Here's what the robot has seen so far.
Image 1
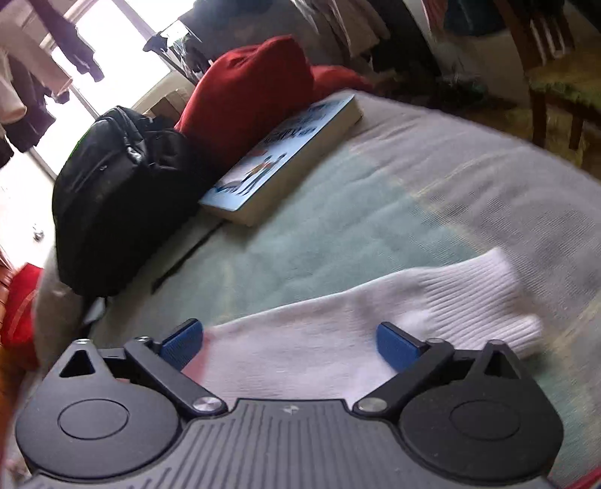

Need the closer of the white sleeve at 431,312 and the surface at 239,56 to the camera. The white sleeve at 431,312
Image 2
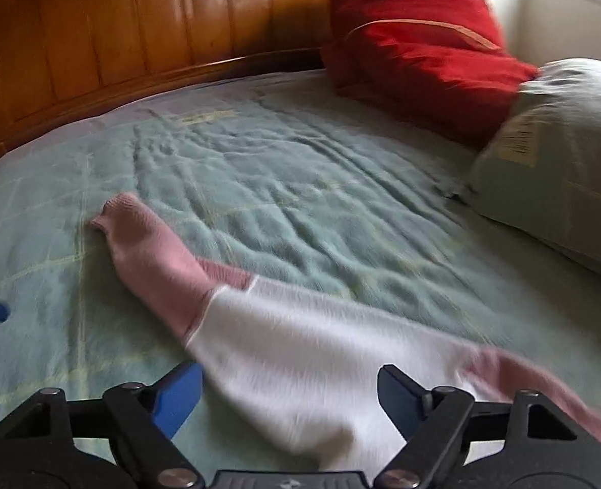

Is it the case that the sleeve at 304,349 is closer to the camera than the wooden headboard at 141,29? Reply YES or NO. YES
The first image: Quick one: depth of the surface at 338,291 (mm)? ~185 millimetres
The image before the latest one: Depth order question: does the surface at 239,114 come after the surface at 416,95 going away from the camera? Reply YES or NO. NO
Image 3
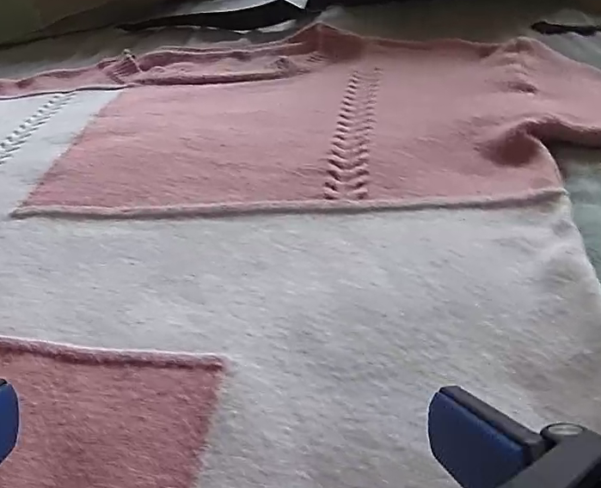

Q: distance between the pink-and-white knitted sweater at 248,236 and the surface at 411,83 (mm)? ~201 millimetres
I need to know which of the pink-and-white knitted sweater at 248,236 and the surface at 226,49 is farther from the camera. The surface at 226,49
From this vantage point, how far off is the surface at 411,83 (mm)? ~425 millimetres
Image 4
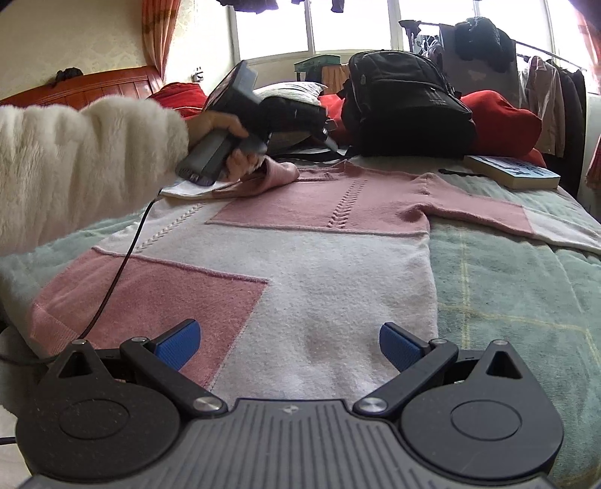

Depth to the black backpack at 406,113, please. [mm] ~535 millimetres
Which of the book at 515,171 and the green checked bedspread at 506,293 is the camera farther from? The book
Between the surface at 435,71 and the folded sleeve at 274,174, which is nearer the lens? The folded sleeve at 274,174
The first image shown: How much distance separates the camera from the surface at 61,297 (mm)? ~520 millimetres
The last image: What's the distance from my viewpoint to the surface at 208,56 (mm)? ~1935 millimetres
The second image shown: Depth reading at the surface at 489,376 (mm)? ~230 millimetres
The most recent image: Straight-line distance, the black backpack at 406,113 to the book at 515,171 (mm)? ~302 millimetres
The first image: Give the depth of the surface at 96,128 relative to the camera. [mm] ~457 millimetres
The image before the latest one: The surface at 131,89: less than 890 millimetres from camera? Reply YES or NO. YES
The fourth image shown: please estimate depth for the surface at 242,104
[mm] ~301 millimetres
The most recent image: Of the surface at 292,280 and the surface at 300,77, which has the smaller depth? The surface at 292,280
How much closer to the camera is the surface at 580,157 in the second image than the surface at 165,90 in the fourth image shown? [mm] 802 millimetres
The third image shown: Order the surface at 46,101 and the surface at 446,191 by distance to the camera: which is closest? The surface at 446,191
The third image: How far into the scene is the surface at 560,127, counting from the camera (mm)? ~336 millimetres
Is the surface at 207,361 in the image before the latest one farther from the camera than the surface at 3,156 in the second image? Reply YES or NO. NO
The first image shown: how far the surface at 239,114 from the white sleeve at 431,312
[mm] ~535 millimetres
